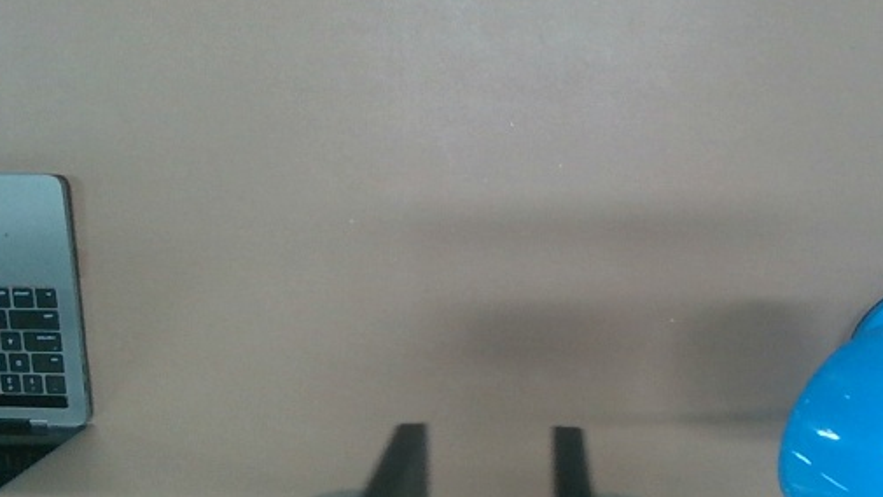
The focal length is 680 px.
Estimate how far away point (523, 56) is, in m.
0.513
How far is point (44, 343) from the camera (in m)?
0.550
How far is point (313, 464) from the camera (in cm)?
57.1
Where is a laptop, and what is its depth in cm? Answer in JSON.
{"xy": [30, 350], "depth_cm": 55.2}
